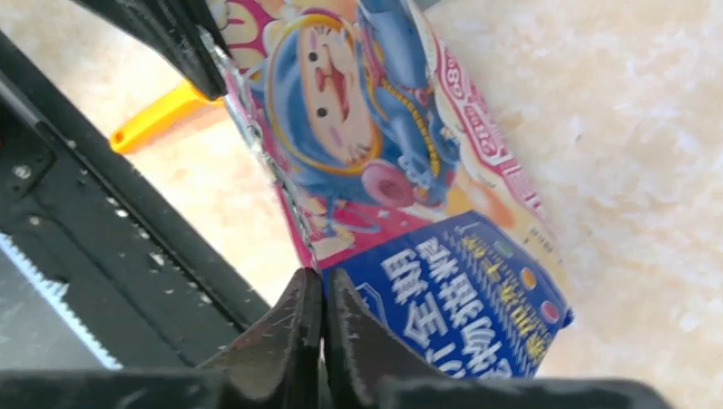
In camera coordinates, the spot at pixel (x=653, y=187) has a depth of 420 mm.
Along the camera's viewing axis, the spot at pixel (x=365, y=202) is 222 mm out.
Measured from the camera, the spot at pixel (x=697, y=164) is 416 mm away.
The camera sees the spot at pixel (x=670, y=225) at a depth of 417 mm.
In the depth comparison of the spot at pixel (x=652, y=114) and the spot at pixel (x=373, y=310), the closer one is the spot at pixel (x=373, y=310).
